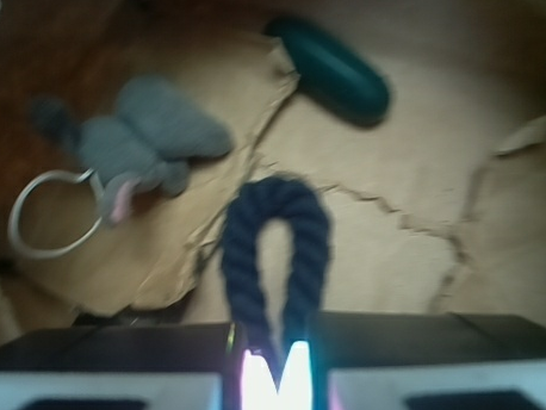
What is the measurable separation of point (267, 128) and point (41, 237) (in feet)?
0.403

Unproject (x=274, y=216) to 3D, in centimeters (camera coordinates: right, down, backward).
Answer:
(0.1, 0.5, -18.4)

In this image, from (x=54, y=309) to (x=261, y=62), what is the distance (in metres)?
0.155

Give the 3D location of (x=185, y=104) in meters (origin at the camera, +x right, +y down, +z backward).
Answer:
(-0.039, -0.045, -0.175)

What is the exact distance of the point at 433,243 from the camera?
17.8 centimetres

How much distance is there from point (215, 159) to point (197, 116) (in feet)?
0.085

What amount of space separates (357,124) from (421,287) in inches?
3.28

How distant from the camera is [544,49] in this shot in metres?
0.168

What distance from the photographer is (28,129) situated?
181mm

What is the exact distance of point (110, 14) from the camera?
192 millimetres

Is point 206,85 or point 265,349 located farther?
point 206,85

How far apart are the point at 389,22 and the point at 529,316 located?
15.0cm

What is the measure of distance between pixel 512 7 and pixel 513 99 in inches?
1.78

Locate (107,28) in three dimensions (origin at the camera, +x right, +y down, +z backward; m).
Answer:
(-0.085, -0.091, -0.197)

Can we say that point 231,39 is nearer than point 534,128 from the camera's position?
No

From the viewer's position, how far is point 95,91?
0.205 meters

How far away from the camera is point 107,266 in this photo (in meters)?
0.179

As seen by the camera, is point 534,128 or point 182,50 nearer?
point 534,128

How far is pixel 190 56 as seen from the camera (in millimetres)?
208

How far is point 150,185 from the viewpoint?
17.3 centimetres

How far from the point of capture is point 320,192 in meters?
0.189
